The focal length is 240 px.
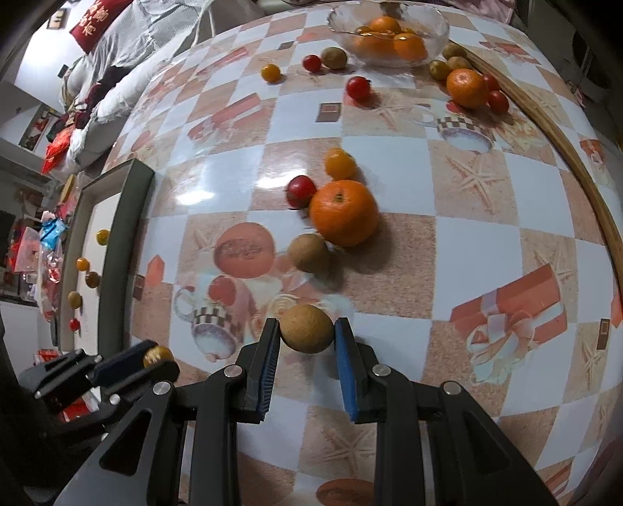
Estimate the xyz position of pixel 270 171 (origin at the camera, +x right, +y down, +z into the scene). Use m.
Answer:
(-0.027, -0.074, 0.176)

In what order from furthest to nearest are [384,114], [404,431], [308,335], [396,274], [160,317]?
1. [160,317]
2. [384,114]
3. [396,274]
4. [308,335]
5. [404,431]

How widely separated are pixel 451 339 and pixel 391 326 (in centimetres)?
3.8

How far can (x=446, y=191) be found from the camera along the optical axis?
5.22 inches

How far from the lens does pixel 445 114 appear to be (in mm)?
140

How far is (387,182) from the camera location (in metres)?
0.146

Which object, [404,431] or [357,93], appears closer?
[404,431]

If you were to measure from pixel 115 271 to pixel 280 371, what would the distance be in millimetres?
204

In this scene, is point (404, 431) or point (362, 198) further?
point (362, 198)

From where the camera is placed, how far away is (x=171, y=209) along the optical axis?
8.08 inches

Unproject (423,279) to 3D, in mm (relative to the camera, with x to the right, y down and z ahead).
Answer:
(69, 8, 129)

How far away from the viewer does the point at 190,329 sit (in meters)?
0.173

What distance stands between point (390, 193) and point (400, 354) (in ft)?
0.330

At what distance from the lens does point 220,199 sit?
0.186 meters

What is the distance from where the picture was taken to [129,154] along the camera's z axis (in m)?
0.277

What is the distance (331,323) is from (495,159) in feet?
0.551

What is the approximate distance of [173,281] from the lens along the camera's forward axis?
0.614ft
